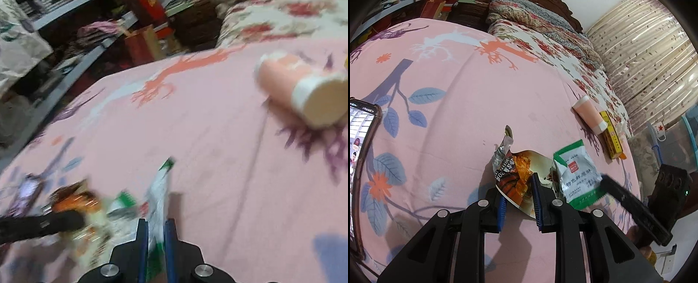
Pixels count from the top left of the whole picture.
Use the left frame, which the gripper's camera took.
does pixel (288, 195) exceed 0.1 metres in distance from the camera
Return JSON.
Answer:
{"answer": true}
Tell me the distance from the camera to the wrapper at (75, 202). Use m. Roughly is fine. Return JSON.
Answer:
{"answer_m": 0.20}
Taking depth into account, what's the distance between the wrapper at (75, 202) and pixel (277, 116) in m? Roughly is fine. Return JSON.
Answer:
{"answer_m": 0.22}
Which is farther from the spot the photo was taken from, pixel (142, 57) or pixel (194, 42)? Return JSON.
Answer:
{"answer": "pixel (194, 42)"}
How far away from the viewer does pixel (246, 45) sit in m? Roughly is fine. Return JSON.
Answer:
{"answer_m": 0.39}
am i right that pixel (277, 116) is further from camera than pixel (195, 87)
Return JSON.
Answer:
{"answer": false}
